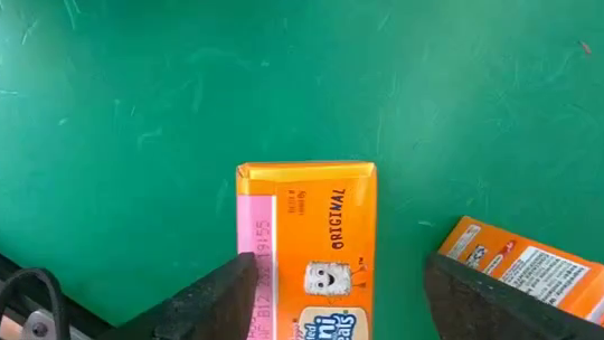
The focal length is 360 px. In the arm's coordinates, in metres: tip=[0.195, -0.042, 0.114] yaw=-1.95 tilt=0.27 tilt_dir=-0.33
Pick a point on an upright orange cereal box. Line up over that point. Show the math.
Upright orange cereal box: at (308, 281)
Going straight down, the gripper lands at: (342, 267)
Offset right in the picture ≈ -0.010 m
Offset up in the picture ≈ -0.004 m
Picture right, in the arm's axes = (cos(yaw), sin(yaw)) = (cos(-1.95), sin(-1.95)) = (-0.370, -0.929)
Picture up, in the arm's axes = (-sin(yaw), cos(yaw)) = (0.929, -0.370)
Move = offset right · picture right + offset up · picture up = -0.010 · (-0.370, -0.929) + (-0.004) · (0.929, -0.370) = (0.000, 0.011) m
Goal = tip + move = (0.195, -0.042) + (0.000, 0.011) = (0.195, -0.031) m
Length of the move = √(0.000² + 0.011²) = 0.011 m
Lined up to begin with (within 0.02 m)? 0.011 < 0.02, so yes
